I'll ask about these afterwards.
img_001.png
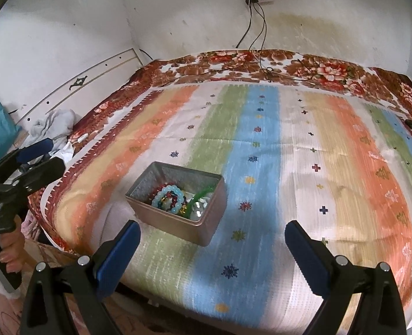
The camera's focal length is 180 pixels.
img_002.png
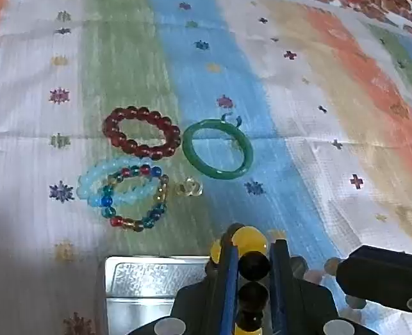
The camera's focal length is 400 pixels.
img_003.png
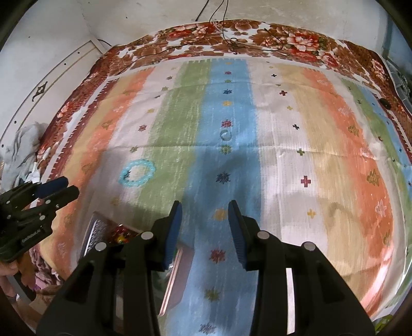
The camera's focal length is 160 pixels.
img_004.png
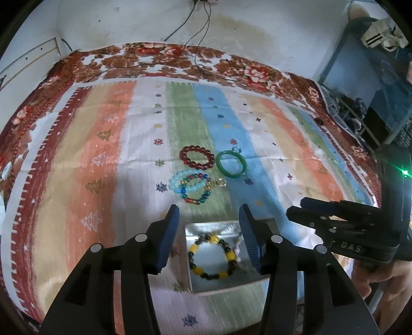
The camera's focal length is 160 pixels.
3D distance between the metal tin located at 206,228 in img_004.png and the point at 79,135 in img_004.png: 0.367 metres
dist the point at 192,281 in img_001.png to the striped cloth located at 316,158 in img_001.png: 0.347 metres
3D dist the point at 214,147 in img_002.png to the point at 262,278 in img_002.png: 0.300 metres
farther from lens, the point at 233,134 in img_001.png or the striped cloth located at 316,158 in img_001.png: the point at 233,134 in img_001.png
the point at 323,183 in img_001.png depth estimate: 0.297 metres
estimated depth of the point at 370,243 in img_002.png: 0.379 metres
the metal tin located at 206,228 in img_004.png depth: 0.208 metres
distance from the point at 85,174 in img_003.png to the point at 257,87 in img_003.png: 0.481 metres
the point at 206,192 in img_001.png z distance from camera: 0.314 metres
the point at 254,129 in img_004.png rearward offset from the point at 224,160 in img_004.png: 0.111 metres
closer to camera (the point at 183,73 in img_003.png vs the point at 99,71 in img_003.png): the point at 183,73 in img_003.png
